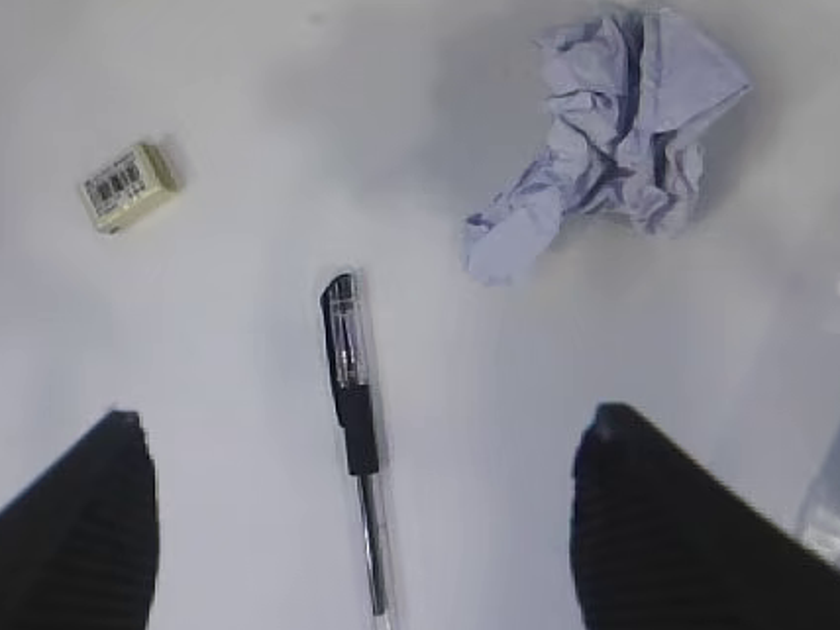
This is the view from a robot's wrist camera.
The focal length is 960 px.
remaining stroke from the gripper tips to the small eraser @ (134, 183) (millimeters) = 239
the paper @ (640, 83) approach depth from fingertips (millimeters) = 172
fingertip-to-small eraser @ (134, 183) lateral offset (millimeters; use signs: + is left) = +80
